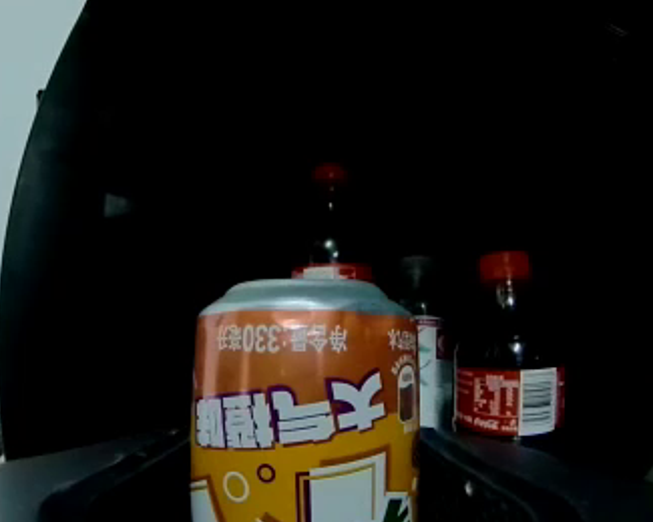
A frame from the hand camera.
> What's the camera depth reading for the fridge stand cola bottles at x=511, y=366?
126 millimetres
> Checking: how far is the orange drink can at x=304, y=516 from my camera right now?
51 millimetres
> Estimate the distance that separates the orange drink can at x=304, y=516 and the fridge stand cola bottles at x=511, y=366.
117 millimetres
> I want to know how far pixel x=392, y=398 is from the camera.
65 millimetres
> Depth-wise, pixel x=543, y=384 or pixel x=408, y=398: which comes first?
pixel x=408, y=398
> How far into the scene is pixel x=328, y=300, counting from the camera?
66 millimetres
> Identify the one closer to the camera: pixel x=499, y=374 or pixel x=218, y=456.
pixel x=218, y=456
